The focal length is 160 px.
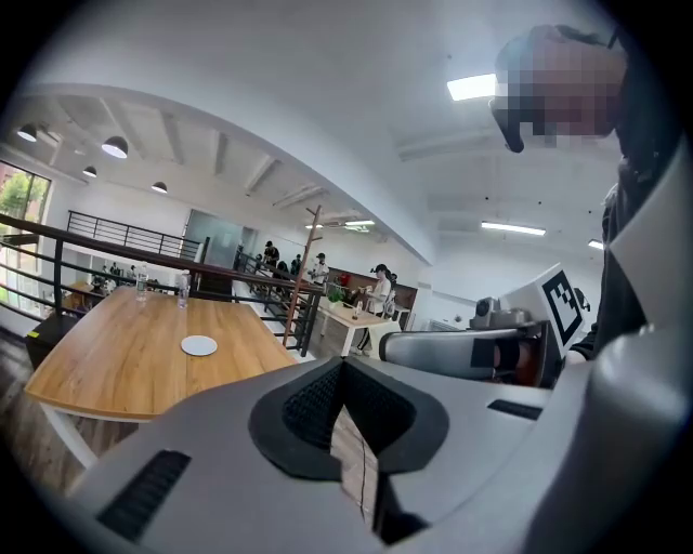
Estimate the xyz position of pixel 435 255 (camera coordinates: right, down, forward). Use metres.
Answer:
(2.469, -0.574, 4.014)

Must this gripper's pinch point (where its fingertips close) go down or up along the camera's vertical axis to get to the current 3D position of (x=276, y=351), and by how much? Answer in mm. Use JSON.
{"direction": "down", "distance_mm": 311}

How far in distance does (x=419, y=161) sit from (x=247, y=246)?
5.939 m

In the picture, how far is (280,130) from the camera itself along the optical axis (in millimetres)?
1093

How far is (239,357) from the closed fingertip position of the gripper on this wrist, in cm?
69.7

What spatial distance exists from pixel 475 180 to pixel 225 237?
7.152 meters

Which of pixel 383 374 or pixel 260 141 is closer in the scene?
pixel 383 374

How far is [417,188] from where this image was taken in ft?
9.057

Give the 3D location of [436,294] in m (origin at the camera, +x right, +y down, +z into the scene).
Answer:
(2.432, 0.459, 3.907)

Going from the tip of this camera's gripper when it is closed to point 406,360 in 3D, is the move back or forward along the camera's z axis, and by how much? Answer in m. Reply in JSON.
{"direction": "back", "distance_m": 0.020}

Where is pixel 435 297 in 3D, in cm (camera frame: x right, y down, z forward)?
(240.8, 51.6, 391.9)

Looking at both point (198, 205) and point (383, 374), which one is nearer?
point (383, 374)

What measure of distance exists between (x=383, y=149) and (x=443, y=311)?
3.798 meters

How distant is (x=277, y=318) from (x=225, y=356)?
3.271ft

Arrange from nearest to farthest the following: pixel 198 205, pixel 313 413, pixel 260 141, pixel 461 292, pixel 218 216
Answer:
1. pixel 313 413
2. pixel 260 141
3. pixel 461 292
4. pixel 198 205
5. pixel 218 216

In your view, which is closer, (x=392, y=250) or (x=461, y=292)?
(x=461, y=292)

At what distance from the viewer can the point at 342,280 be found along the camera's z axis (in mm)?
6196

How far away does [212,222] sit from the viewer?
15.238ft

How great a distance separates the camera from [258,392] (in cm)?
6.1

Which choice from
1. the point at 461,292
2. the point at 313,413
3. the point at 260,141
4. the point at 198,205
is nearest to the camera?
the point at 313,413

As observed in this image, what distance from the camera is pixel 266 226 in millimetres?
5741

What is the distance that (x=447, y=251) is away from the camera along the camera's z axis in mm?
3847

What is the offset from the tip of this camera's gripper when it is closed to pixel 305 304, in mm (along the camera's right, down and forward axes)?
(-442, 263, 1737)

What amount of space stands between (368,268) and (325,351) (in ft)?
11.132

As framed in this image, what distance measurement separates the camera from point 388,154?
6.773 ft

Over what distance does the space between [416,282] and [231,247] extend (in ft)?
20.851

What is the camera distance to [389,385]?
69mm
